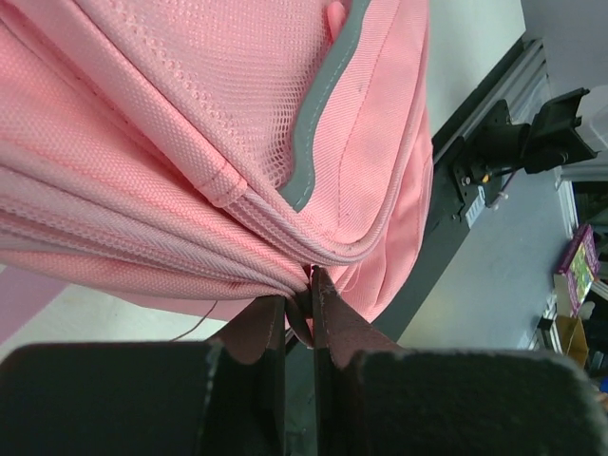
Q1. farther from camera: the surface at column 305, row 408 or the surface at column 273, row 351?
A1. the surface at column 305, row 408

Q2. Camera distance of the surface at column 333, row 321?
A2. 9.1 centimeters

Q3. Which is further into the scene, the surface at column 535, row 46 or the surface at column 502, row 129?
A3. the surface at column 535, row 46

Q4. Depth comparison between the surface at column 56, row 138 and the surface at column 232, row 270: which is farther?
A4. the surface at column 232, row 270

